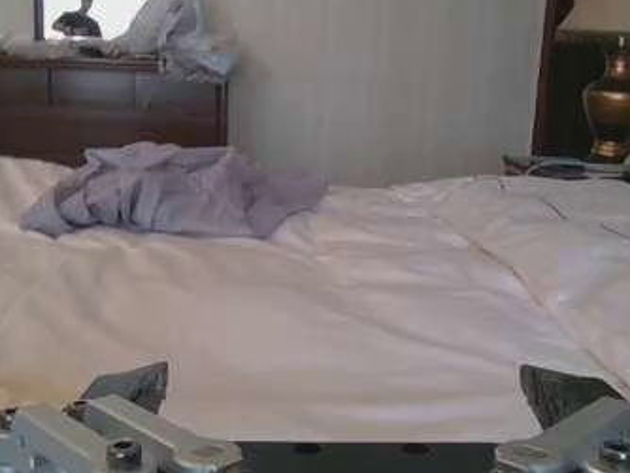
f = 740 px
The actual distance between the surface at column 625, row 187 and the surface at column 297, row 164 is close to 227 centimeters.
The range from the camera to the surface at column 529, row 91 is 379 centimeters.
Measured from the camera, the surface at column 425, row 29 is 368 centimeters away.
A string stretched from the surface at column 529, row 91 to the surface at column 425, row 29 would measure 63 centimeters.
